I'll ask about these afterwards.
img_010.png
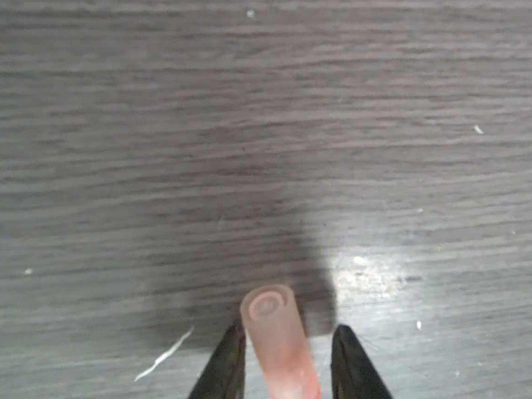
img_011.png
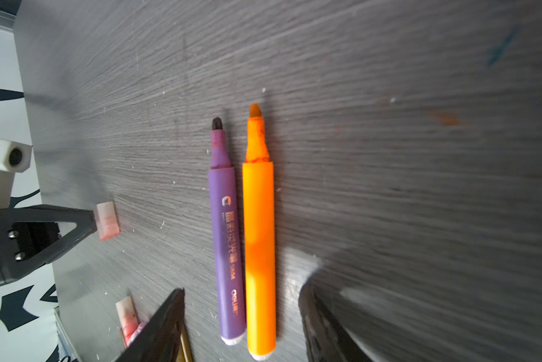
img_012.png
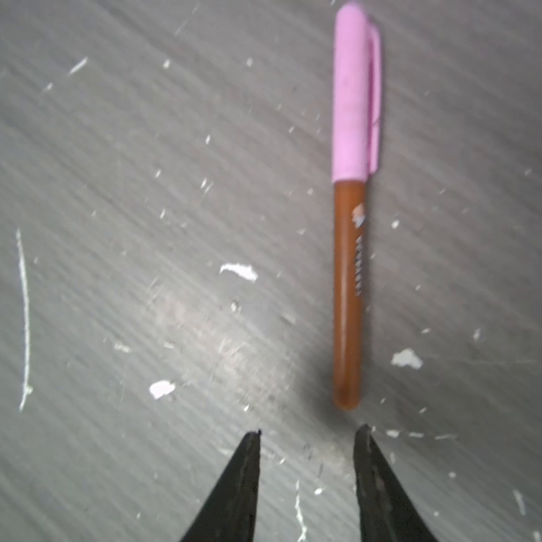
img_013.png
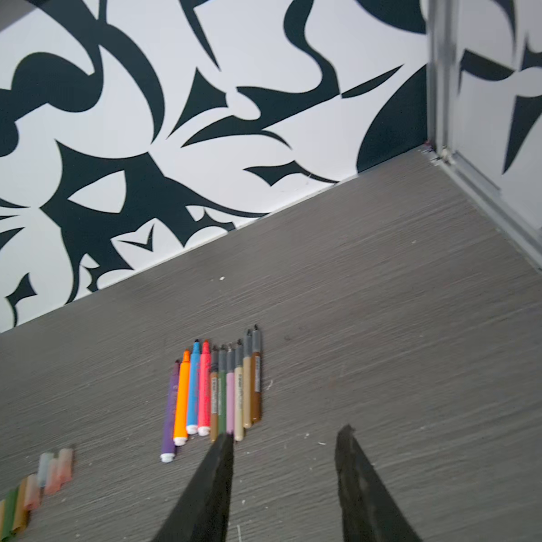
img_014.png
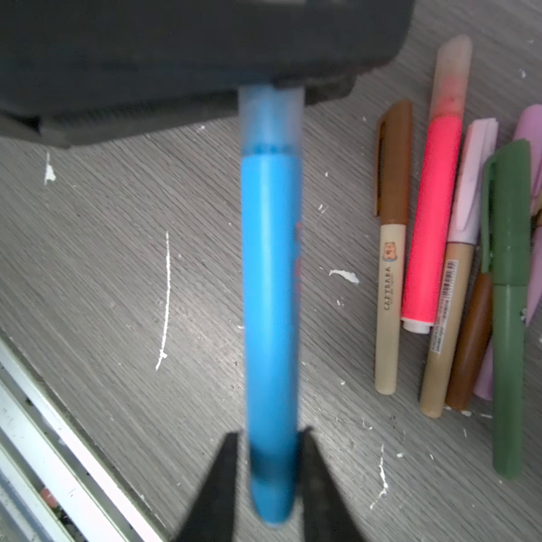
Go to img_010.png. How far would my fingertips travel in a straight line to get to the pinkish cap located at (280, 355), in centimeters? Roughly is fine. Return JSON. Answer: {"value_cm": 1}
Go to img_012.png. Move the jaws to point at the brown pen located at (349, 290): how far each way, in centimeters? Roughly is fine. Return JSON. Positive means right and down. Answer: {"right_cm": 2, "down_cm": -3}
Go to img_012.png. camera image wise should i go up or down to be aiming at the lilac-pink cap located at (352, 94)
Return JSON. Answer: {"value": "up"}
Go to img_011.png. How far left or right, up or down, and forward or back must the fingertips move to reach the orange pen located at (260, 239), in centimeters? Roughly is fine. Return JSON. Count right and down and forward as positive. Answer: {"right_cm": 1, "down_cm": -2, "forward_cm": 1}
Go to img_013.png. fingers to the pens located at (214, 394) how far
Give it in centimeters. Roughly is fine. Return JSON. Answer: {"value_cm": 32}
